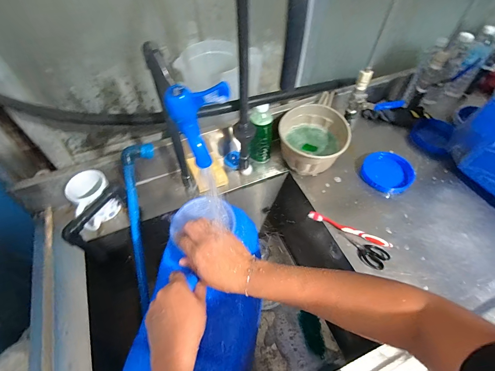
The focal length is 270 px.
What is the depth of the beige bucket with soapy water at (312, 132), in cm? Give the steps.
Edge pixels: (278, 132), (351, 132)
Physical span across the view: about 19.5 cm
Span in pixels = 351 - 278 = 73 px
Distance = focal length * physical span / span in pixels = 270 * 19.5 / 73 = 72.1 cm
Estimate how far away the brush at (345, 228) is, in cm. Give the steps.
Edge pixels: (309, 213), (392, 247)
Physical span across the view: about 20.4 cm
Span in pixels = sqrt((392 - 309)^2 + (247 - 213)^2) = 90 px
Distance = focal length * physical span / span in pixels = 270 * 20.4 / 90 = 61.2 cm
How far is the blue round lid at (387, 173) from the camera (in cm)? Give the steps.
Edge pixels: (359, 174), (416, 174)
Physical span across the view: about 14.7 cm
Span in pixels = 416 - 359 = 57 px
Distance = focal length * physical span / span in pixels = 270 * 14.7 / 57 = 69.6 cm
